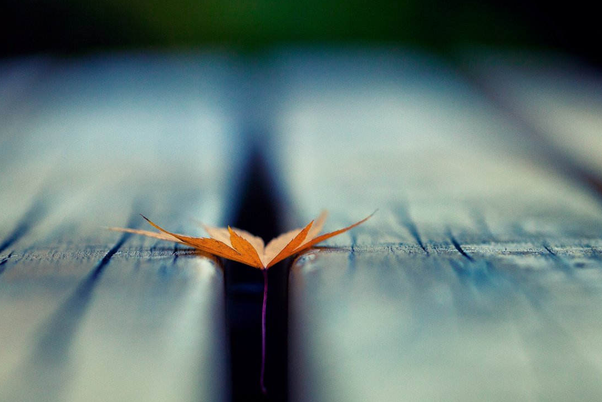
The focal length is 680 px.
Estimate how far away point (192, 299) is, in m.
0.136
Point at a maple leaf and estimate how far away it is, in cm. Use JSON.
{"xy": [251, 256], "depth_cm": 14.4}
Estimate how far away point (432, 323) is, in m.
0.128
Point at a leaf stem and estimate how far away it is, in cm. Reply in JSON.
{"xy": [264, 332], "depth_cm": 13.5}
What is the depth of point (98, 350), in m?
0.124
